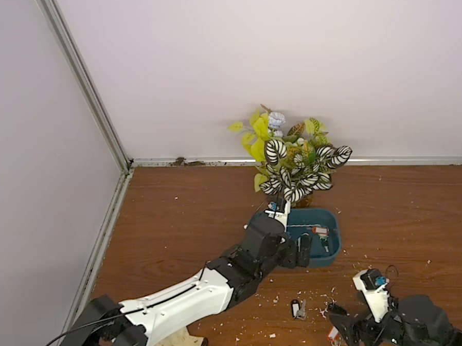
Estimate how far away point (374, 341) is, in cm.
69.6
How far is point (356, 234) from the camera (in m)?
1.06
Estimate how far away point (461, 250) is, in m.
1.03
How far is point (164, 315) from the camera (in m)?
0.50
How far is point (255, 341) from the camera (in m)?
0.87
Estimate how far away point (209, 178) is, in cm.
126.6
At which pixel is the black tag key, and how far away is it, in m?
(298, 309), 0.914 m
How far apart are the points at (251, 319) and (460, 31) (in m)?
0.91
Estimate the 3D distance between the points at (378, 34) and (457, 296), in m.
0.71
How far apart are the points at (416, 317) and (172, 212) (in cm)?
77.4
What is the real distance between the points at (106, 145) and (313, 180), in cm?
69.9
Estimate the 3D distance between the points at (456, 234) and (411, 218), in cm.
13.0
